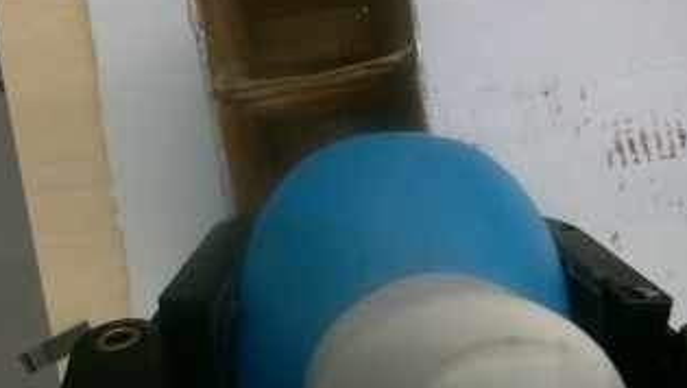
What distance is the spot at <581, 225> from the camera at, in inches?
About 15.9 inches

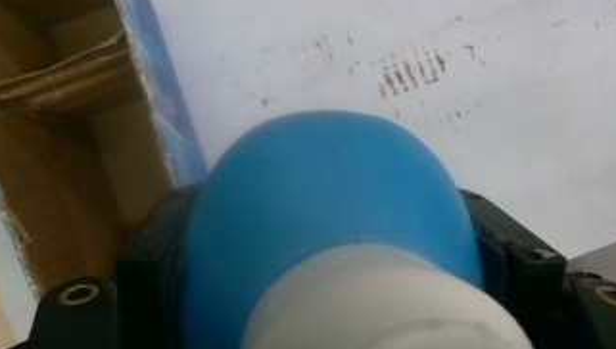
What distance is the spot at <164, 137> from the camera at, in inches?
About 9.2 inches

